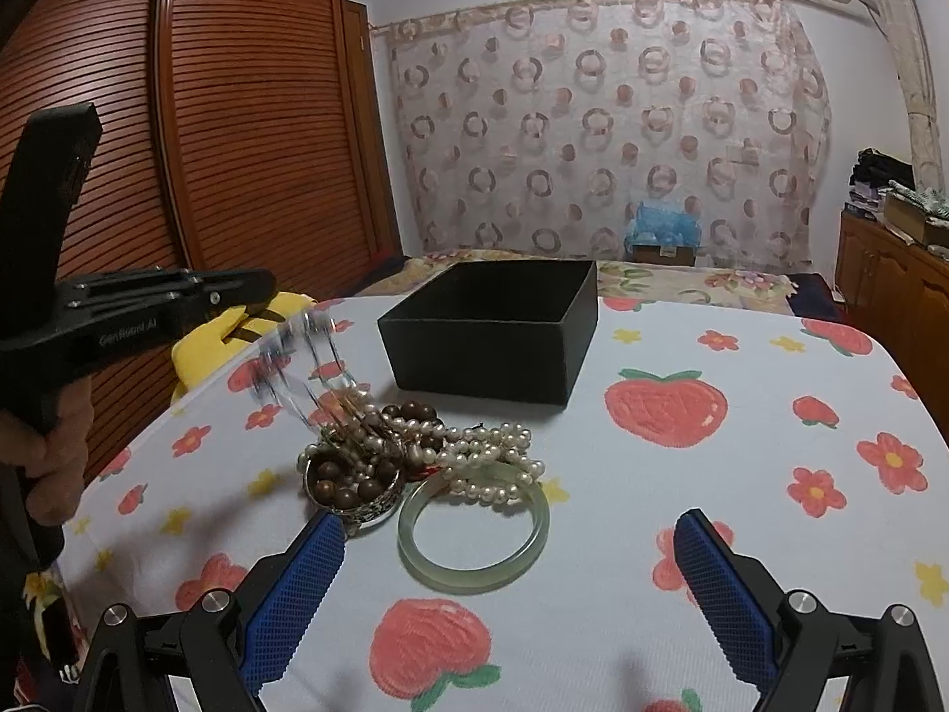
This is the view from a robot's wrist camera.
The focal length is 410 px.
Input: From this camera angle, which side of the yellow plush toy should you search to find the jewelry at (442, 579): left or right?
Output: right
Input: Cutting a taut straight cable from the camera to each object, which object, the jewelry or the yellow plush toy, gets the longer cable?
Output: the yellow plush toy
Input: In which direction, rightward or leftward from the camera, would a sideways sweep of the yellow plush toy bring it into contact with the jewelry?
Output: rightward
